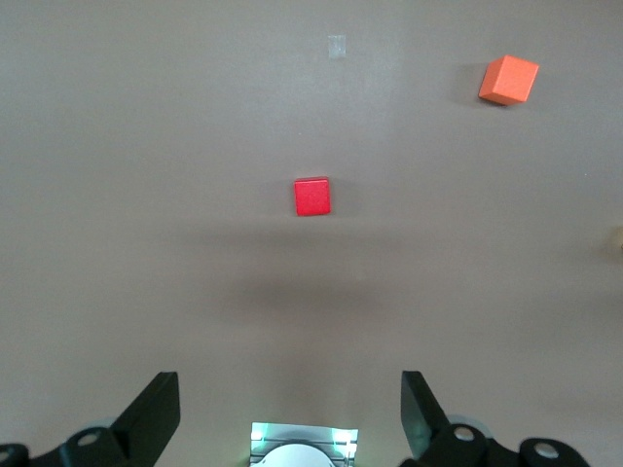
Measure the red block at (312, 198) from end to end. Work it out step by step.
True size ≈ 5.3 cm
Opposite edges: (310, 178), (314, 215)
Apparent size = √((314 − 310)² + (215 − 178)²) = 37 px
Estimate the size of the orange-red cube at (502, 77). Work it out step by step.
True size ≈ 6.2 cm
Opposite edges: (486, 73), (531, 87)
Apparent size = √((531 − 486)² + (87 − 73)²) = 47 px
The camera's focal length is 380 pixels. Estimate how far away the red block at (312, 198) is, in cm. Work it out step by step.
Depth = focal length × true size ÷ apparent size = 380 × 5.3 ÷ 37 = 54.4 cm
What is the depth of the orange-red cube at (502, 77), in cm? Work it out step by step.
Depth = focal length × true size ÷ apparent size = 380 × 6.2 ÷ 47 = 50.1 cm
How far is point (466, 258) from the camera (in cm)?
61.2
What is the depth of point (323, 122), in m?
0.559
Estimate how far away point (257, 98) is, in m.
0.551
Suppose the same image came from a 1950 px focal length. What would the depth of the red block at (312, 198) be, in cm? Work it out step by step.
Depth = focal length × true size ÷ apparent size = 1950 × 5.3 ÷ 37 = 279.3 cm
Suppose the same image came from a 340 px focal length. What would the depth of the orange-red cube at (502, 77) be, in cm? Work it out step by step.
Depth = focal length × true size ÷ apparent size = 340 × 6.2 ÷ 47 = 44.9 cm
